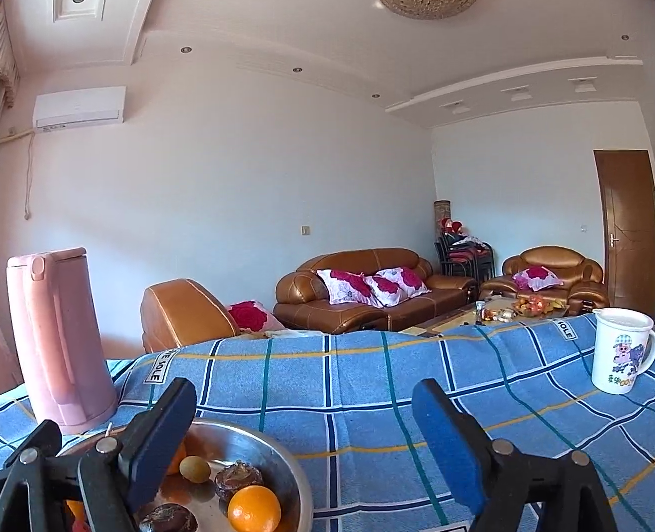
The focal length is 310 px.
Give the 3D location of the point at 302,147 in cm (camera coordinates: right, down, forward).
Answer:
(-24.5, -123.9, 301.6)

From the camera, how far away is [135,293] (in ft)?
6.592

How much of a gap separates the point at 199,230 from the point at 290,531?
2.487 m

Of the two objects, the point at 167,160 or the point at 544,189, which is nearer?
the point at 167,160

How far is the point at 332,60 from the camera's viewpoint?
2662mm

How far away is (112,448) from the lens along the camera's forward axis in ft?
0.203

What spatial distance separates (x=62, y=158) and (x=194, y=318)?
186.8 centimetres

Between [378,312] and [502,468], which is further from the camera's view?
[378,312]

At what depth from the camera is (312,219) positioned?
10.052 feet

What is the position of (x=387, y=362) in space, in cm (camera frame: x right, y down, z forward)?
(7.6, 11.9, 36.4)

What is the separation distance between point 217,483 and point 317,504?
8.0cm

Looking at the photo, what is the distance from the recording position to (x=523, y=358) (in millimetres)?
348

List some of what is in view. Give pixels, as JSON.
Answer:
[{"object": "white cartoon mug", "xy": [622, 351]}]

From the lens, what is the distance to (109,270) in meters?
1.881

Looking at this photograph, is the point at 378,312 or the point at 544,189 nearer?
the point at 378,312

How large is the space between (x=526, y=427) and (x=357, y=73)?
359.6 cm

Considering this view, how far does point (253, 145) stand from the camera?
2672 millimetres

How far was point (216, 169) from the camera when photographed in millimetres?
2446
